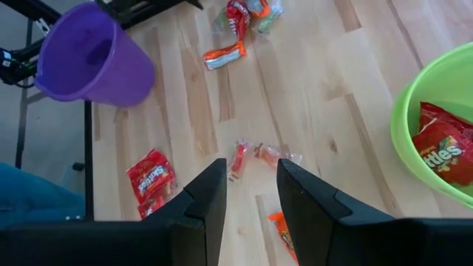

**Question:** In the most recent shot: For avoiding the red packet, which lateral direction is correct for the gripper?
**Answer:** right

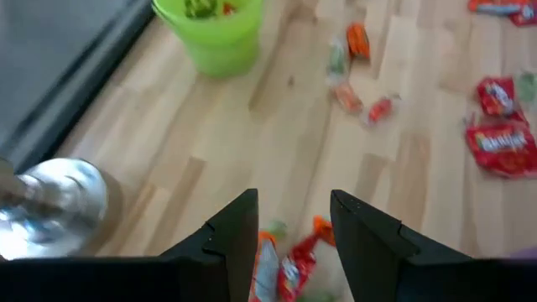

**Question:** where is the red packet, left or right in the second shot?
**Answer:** right

